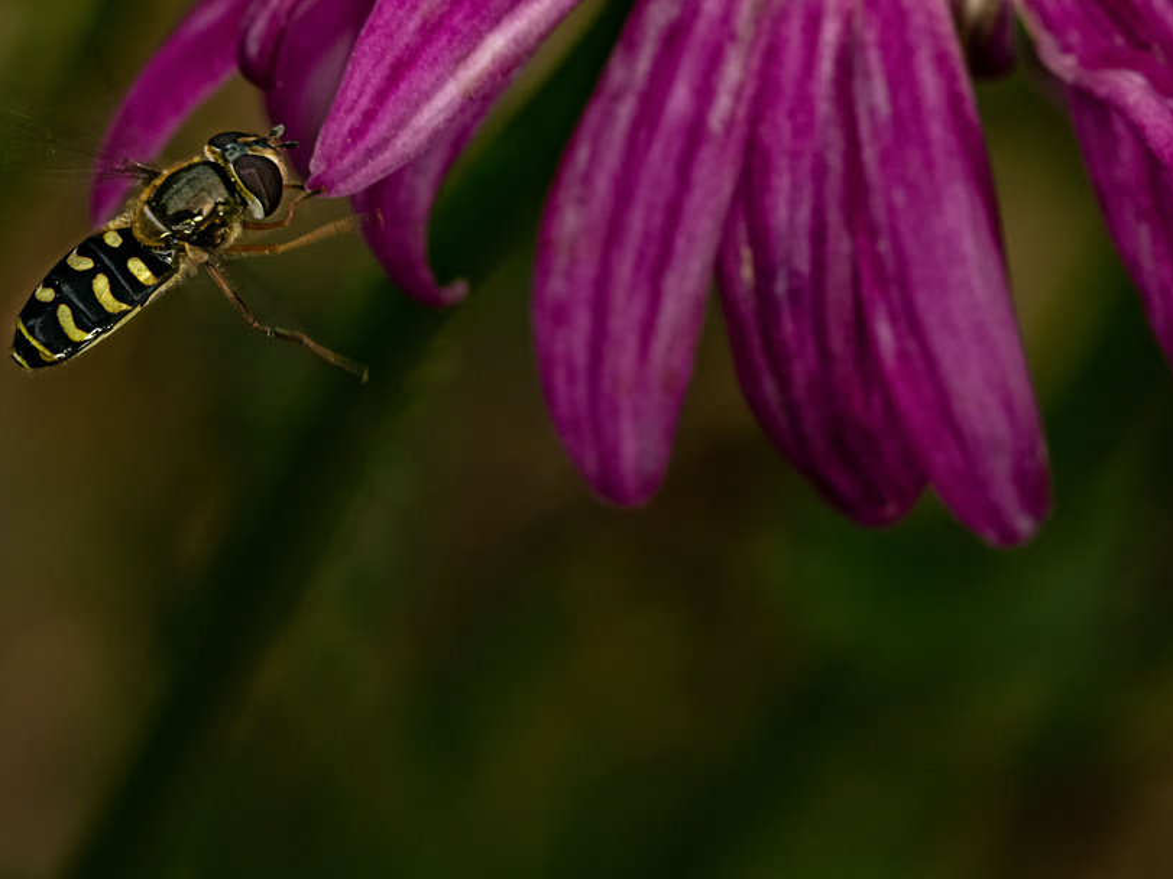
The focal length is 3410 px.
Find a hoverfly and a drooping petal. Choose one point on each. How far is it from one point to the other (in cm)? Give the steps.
Hoverfly: pixel (172, 247), depth ≈ 12.1 cm
Drooping petal: pixel (939, 250), depth ≈ 10.9 cm
Gap in the image plane ≈ 2.5 cm
Depth gap = 12.1 − 10.9 = 1.2 cm
Straight-line distance = √(gap in the image plane² + depth gap²) = √(2.5² + 1.2²) = 2.8 cm
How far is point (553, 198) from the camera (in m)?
0.108
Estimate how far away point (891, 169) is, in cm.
11.0
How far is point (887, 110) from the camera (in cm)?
11.2
